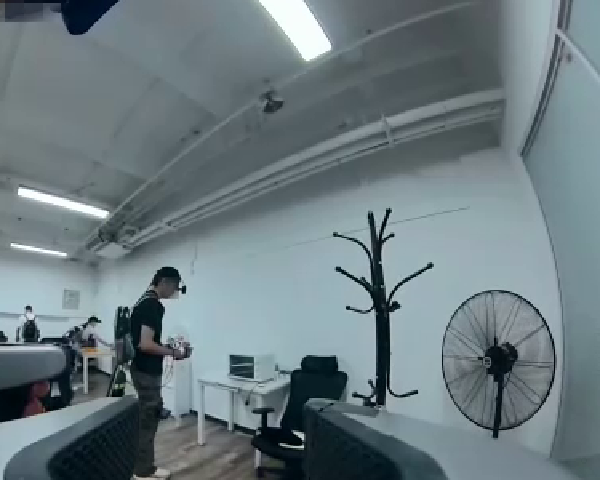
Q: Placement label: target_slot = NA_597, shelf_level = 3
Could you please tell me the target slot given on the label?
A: The target slot is NA_597.
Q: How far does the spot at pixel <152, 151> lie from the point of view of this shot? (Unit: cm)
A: 288 centimeters from the camera.
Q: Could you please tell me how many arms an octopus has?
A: An octopus has eight arms.
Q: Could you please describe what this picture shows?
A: It shows a wide-angle view of a white-walled room where a person in a dark shirt and cap stands holding something, near a desk, a black office chair, a coat rack and a large fan, with other people in the background.
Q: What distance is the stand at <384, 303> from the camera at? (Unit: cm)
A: About 92 centimeters.
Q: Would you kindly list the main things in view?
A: People, coat rack, fan, office chair, desks, ceiling lights
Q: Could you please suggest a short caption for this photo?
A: People working in a white-walled workspace
